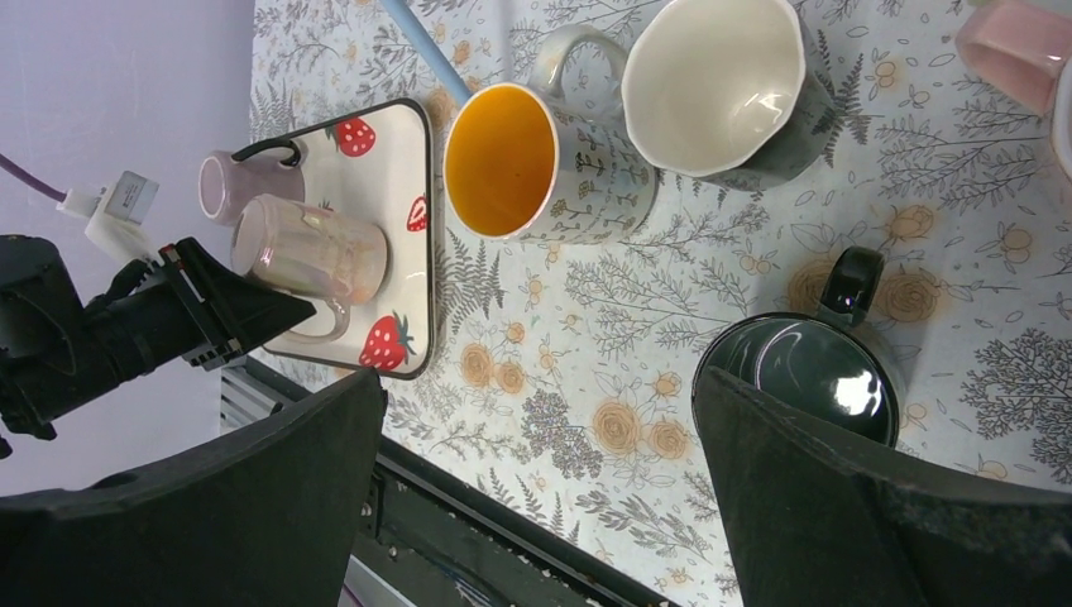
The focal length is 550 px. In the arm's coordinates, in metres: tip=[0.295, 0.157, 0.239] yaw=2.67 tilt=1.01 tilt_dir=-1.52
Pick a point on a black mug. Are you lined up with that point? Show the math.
Black mug: pixel (817, 359)
Where the gripper would land if lowered vertically: (728, 334)
Gap right in the picture ≈ 0.039 m
Gap up in the picture ≈ -0.009 m
Picture right, in the arm's axes = (cos(yaw), sin(yaw)) = (cos(2.67), sin(2.67)) = (-0.891, 0.454)
Picture up, in the arm's axes = (-sin(yaw), cos(yaw)) = (-0.454, -0.891)
Move = gap right × picture right + gap up × picture up = 0.039 × (-0.891, 0.454) + (-0.009) × (-0.454, -0.891) = (-0.031, 0.026) m
Target = tip + move = (0.295, 0.157) + (-0.031, 0.026) = (0.264, 0.183) m
Length of the move = √((-0.031)² + 0.026²) = 0.040 m
Lined up (within 0.02 m)? 0.040 ≥ 0.02, so no
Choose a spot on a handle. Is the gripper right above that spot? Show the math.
Handle: pixel (850, 287)
Where the gripper would land if lowered vertically: (728, 334)
Gap right in the picture ≈ 0.050 m
Gap up in the picture ≈ 0.023 m
Picture right, in the arm's axes = (cos(yaw), sin(yaw)) = (cos(2.67), sin(2.67)) = (-0.891, 0.454)
Picture up, in the arm's axes = (-sin(yaw), cos(yaw)) = (-0.454, -0.891)
Move = gap right × picture right + gap up × picture up = 0.050 × (-0.891, 0.454) + 0.023 × (-0.454, -0.891) = (-0.055, 0.002) m
Target = tip + move = (0.295, 0.157) + (-0.055, 0.002) = (0.240, 0.159) m
Length of the move = √((-0.055)² + 0.002²) = 0.055 m
Lined up (within 0.02 m)? 0.055 ≥ 0.02, so no
